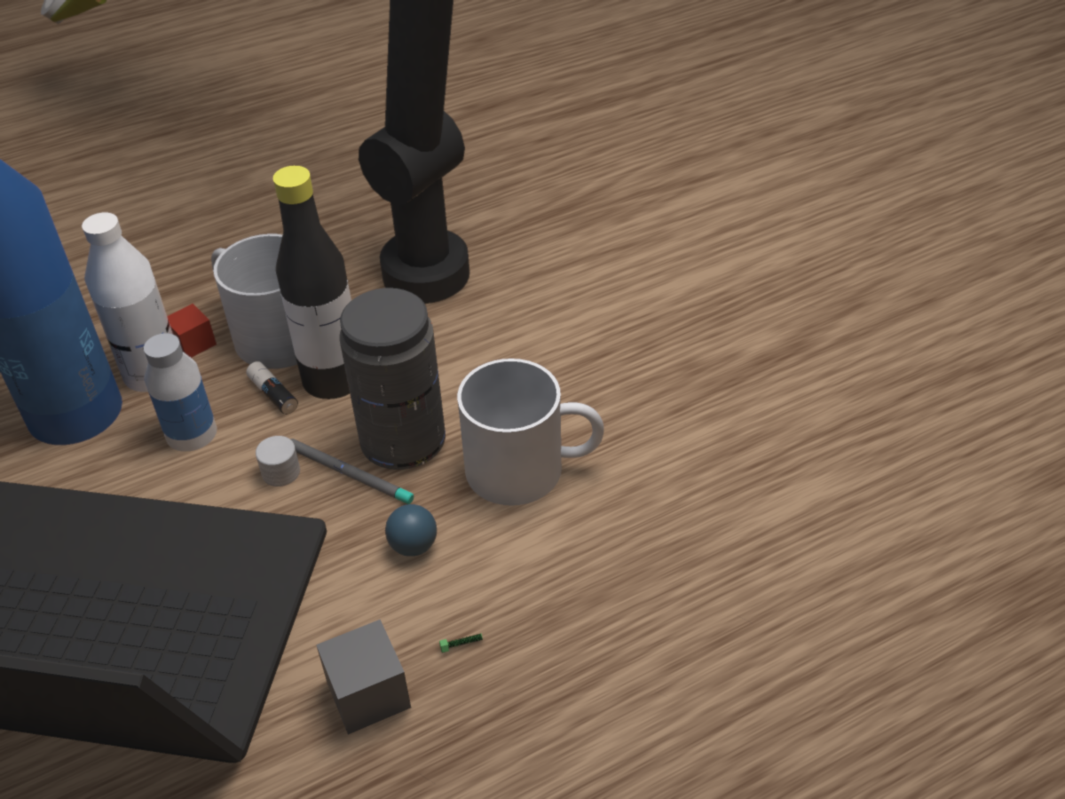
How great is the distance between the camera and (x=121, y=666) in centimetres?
90.7

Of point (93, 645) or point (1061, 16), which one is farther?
point (1061, 16)

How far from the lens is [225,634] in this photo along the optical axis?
92.4 centimetres

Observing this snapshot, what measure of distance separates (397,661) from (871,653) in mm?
361

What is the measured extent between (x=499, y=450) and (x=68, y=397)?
15.50 inches

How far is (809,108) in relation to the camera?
4.749ft

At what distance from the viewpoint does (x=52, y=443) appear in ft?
3.569

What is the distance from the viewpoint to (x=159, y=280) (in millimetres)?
1252

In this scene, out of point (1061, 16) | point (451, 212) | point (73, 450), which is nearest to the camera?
point (73, 450)

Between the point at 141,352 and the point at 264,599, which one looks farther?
the point at 141,352

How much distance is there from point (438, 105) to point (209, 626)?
49.3 centimetres

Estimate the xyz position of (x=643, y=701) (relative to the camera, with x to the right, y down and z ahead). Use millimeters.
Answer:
(83, 226, 887)

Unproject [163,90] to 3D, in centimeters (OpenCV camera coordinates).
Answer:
(-47.2, -39.4, 152.0)

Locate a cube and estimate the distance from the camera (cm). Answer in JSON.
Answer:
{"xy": [192, 330], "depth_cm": 114.8}

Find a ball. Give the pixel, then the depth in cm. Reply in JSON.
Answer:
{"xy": [411, 530], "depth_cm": 95.9}

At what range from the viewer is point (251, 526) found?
100.0 cm

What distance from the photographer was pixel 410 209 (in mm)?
1148

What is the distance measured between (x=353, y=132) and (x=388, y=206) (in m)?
0.161

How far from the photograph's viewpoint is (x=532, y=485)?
3.314 ft
